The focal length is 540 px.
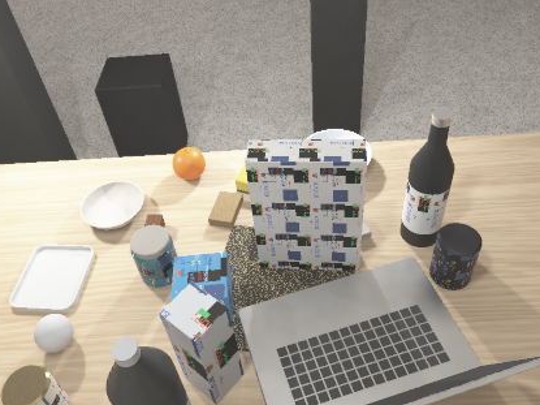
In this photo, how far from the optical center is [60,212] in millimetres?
1206

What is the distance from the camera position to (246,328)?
37.73 inches

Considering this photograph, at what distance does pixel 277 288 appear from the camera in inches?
40.37

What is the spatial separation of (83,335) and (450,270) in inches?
26.47

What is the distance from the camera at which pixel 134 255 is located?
0.99 m

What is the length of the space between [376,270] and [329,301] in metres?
0.11

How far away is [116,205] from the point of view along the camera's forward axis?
1.20 metres

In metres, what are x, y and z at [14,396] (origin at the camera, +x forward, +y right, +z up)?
(0.800, -0.381, -0.289)

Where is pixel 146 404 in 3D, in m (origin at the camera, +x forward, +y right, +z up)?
(0.643, -0.147, -0.240)

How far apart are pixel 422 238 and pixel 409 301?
139 mm

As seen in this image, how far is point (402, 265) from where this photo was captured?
102.7cm

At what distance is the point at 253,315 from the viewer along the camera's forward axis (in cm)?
97.5

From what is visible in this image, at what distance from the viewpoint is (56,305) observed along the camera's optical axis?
1.03 m

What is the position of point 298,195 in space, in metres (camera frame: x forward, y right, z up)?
(0.900, 0.048, 0.011)

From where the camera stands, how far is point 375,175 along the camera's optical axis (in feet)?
3.98
